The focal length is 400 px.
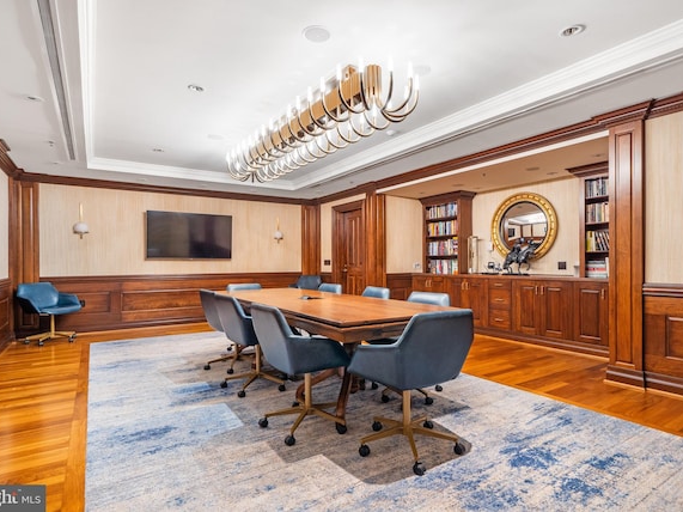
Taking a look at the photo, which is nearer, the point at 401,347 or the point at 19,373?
the point at 401,347

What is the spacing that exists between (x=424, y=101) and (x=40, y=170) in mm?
5433

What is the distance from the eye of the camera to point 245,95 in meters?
3.58

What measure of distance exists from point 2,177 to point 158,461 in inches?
195

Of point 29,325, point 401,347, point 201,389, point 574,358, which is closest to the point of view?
point 401,347

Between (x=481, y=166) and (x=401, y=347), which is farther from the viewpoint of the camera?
(x=481, y=166)

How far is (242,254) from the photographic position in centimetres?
768

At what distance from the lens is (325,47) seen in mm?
2786

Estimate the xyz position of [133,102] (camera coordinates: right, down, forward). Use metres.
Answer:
(-1.90, -1.41, 3.69)

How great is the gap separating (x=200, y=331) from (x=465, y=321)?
16.2 feet

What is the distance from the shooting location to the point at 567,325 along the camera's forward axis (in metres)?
4.81

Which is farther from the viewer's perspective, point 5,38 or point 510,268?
point 510,268

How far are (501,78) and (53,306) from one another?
6.15m

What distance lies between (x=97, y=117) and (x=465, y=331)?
13.2 ft

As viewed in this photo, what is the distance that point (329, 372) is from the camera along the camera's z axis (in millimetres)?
3371

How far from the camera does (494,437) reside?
8.14 feet

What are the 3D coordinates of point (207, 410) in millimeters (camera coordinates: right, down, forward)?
(-986, 1141, 2968)

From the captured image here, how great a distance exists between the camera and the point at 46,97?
3217 millimetres

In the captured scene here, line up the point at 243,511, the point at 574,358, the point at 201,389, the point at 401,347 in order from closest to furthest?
the point at 243,511 → the point at 401,347 → the point at 201,389 → the point at 574,358

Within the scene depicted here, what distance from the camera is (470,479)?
2.01 m

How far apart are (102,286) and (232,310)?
421 centimetres

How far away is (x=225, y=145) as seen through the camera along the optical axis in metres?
5.00

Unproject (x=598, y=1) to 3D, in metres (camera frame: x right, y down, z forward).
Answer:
(1.48, -1.46, 2.29)
